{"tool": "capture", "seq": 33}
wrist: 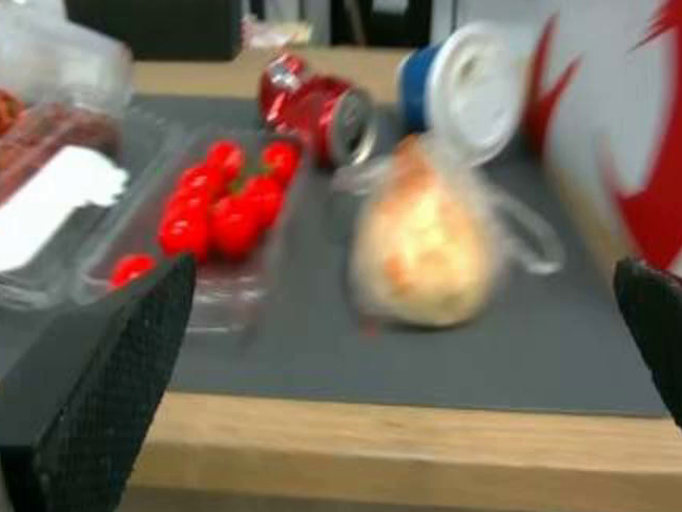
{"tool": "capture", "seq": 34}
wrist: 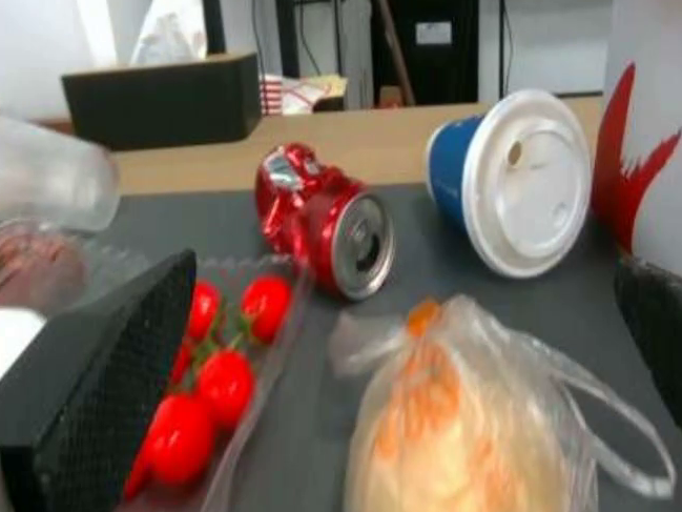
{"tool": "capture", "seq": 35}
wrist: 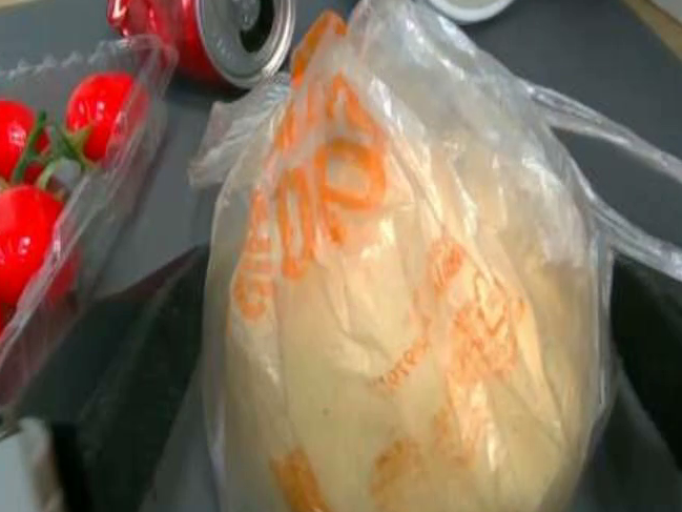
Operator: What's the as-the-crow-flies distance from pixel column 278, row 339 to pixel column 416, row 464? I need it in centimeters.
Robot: 2.6 centimetres
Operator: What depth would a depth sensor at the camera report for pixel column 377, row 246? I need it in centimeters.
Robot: 7.8 centimetres
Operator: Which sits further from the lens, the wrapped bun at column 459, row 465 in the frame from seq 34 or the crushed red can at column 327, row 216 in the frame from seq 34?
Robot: The crushed red can
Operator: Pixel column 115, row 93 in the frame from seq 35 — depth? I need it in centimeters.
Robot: 20.3 centimetres
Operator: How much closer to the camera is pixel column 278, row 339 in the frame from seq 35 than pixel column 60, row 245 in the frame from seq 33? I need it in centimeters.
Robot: 22.2 centimetres
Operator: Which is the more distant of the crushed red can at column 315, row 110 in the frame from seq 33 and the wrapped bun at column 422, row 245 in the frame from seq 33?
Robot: The crushed red can
